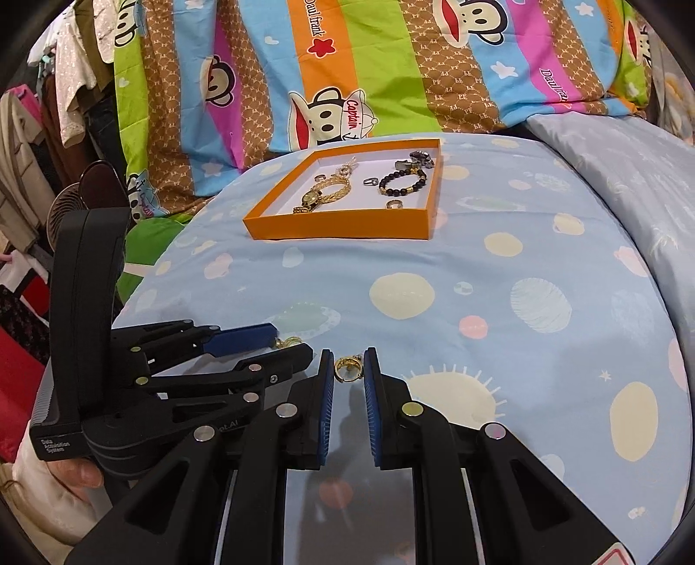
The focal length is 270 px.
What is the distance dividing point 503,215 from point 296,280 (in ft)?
0.685

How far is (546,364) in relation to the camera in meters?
0.128

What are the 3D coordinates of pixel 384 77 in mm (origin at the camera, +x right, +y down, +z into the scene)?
(78, -480, 458)

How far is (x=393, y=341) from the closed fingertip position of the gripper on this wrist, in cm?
5.1

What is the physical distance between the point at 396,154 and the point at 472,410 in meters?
0.358

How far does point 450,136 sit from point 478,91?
7.06 inches

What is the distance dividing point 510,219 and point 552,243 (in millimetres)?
49

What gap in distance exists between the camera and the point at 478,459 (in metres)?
0.061

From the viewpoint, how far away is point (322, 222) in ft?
0.828

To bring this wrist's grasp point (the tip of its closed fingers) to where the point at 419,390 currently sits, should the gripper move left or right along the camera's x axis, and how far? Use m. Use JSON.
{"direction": "right", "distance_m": 0.039}

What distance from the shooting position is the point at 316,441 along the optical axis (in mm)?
68

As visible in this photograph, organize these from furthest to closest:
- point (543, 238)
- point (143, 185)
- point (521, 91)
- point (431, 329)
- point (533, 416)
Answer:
point (143, 185), point (521, 91), point (543, 238), point (431, 329), point (533, 416)

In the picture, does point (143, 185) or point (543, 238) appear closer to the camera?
point (543, 238)

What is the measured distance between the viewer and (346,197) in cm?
32.2

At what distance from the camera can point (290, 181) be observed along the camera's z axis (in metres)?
0.358

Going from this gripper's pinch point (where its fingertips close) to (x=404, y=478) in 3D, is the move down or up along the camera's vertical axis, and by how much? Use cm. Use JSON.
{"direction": "down", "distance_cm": 6.1}

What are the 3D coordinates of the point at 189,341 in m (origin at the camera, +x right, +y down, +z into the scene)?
(-0.103, 0.032, 0.150)

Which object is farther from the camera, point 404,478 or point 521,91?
point 521,91

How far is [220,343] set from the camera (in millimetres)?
166

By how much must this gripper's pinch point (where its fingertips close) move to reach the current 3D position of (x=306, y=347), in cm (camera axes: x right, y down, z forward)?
(-2.9, -0.1, 3.8)

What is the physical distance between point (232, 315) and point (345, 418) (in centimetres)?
14.8

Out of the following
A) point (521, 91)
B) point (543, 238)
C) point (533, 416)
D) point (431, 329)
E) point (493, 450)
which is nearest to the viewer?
point (493, 450)

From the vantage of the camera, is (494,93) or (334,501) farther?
(494,93)

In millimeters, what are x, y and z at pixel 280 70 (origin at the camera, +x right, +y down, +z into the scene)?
(-167, -539, 474)

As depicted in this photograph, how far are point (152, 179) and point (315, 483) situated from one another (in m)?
0.795

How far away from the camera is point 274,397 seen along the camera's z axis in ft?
0.537

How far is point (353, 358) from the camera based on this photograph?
12.9 centimetres
